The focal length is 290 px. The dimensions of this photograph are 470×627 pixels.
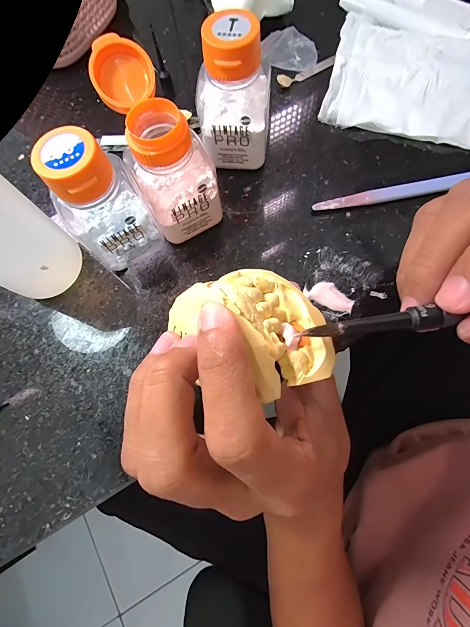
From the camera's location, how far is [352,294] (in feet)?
0.570

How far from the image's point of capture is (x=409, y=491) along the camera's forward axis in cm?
29.3

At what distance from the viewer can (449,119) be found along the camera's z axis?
199 millimetres

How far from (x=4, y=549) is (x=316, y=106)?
13.03 inches

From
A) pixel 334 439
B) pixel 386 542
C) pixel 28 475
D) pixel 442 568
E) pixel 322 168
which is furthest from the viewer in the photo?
pixel 386 542

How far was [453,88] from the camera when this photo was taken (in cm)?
20.3

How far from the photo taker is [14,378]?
0.170 metres

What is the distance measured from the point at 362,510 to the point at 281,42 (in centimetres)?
45.1

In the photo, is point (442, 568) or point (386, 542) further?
point (386, 542)

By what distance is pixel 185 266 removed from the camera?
0.185 m

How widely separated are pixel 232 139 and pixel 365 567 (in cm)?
38.4

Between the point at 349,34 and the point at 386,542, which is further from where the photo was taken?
the point at 386,542

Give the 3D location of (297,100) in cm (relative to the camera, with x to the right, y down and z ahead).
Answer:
(4.8, -16.1, 21.8)

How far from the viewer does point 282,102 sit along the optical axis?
0.220m

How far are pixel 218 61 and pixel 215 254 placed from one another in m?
0.097

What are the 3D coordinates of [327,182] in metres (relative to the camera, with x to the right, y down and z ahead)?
(0.063, -0.089, 0.197)

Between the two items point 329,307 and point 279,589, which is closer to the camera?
point 329,307

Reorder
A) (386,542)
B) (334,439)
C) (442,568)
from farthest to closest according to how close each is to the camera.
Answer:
(386,542), (442,568), (334,439)

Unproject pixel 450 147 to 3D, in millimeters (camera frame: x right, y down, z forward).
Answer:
(148, -114, 198)

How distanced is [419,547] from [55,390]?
32.2 centimetres

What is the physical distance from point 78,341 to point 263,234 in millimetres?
133

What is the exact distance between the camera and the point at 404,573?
24.8cm

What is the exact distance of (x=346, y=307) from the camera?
0.170 m
